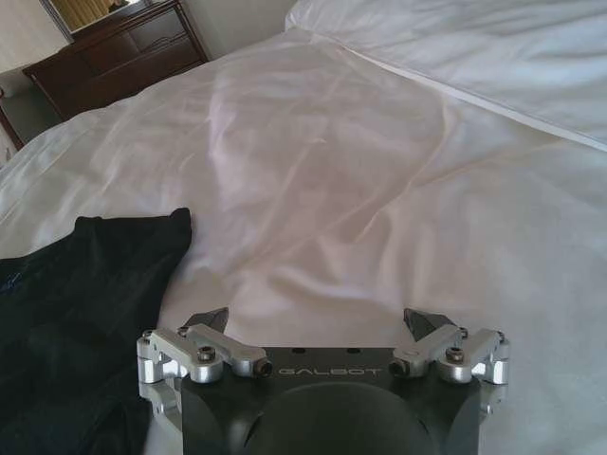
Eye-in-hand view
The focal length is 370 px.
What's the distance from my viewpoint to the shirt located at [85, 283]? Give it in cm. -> 38.2cm
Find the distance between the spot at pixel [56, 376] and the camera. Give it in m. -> 0.276m
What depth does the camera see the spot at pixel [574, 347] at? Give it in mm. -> 165mm
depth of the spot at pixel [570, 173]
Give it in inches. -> 9.4in
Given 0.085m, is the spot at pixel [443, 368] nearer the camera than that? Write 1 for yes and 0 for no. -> 0
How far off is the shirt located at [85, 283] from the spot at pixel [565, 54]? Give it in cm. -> 48.8cm
